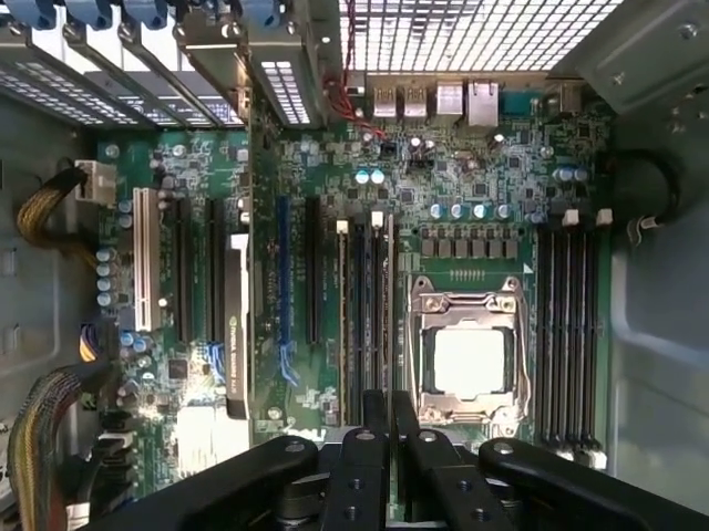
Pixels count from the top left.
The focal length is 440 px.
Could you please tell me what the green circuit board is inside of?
A gray metal computer case
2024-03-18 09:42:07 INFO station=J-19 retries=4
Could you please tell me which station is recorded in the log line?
The station recorded in the log line is J-19.
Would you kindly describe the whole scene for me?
The photo looks down into an open metal computer case holding a green circuit board with a processor socket, memory slots and expansion slots. Bundles of multicolored cables run along the left side, and perforated metal lets bright light in at the top. A black gripper reaches in from the bottom edge.
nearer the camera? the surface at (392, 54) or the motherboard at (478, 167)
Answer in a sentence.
The surface at (392, 54) is closest.
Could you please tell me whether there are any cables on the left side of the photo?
Yes, there are.
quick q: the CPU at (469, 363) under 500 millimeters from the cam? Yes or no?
yes
